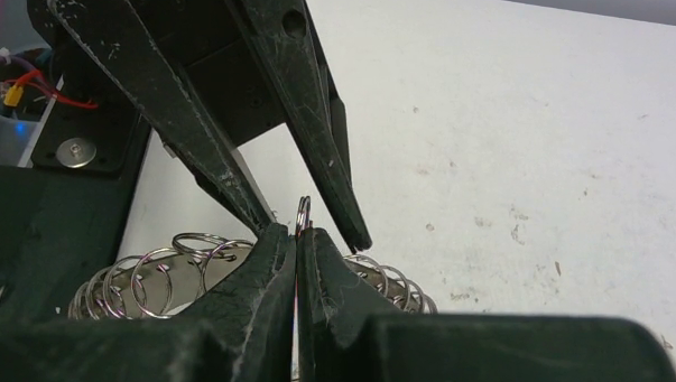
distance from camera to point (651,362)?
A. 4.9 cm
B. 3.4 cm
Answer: B. 3.4 cm
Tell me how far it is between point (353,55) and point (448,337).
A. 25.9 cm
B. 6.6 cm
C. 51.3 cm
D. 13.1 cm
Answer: C. 51.3 cm
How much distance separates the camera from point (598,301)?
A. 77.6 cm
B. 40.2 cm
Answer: B. 40.2 cm
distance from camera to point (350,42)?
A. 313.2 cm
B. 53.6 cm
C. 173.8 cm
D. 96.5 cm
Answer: B. 53.6 cm
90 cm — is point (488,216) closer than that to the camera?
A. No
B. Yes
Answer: B. Yes
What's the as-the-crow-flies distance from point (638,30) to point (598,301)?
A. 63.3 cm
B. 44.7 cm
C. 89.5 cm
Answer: B. 44.7 cm
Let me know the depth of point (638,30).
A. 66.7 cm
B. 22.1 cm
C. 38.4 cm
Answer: A. 66.7 cm
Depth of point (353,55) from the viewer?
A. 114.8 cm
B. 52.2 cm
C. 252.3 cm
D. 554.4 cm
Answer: B. 52.2 cm
